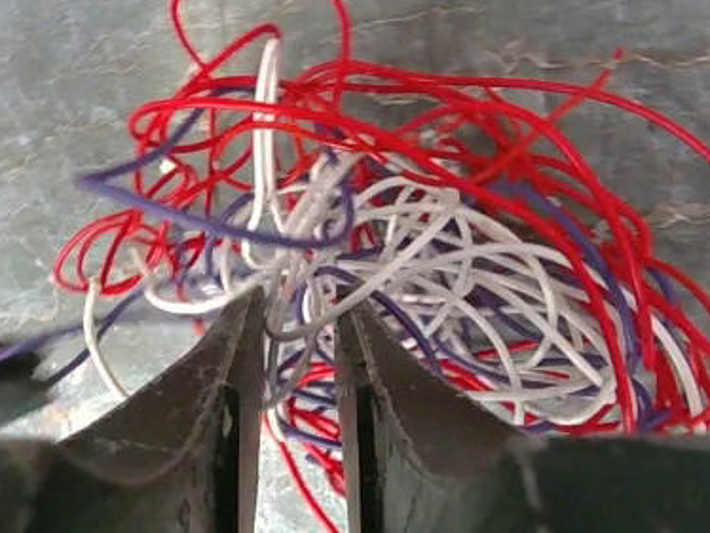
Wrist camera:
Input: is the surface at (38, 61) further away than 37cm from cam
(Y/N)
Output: N
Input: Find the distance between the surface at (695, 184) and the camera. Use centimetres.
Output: 16.1cm
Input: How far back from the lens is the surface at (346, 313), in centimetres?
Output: 12.8cm
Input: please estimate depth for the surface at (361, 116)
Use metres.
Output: 0.190m
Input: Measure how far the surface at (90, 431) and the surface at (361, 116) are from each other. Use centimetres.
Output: 12.7cm
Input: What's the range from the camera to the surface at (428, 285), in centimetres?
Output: 16.6cm
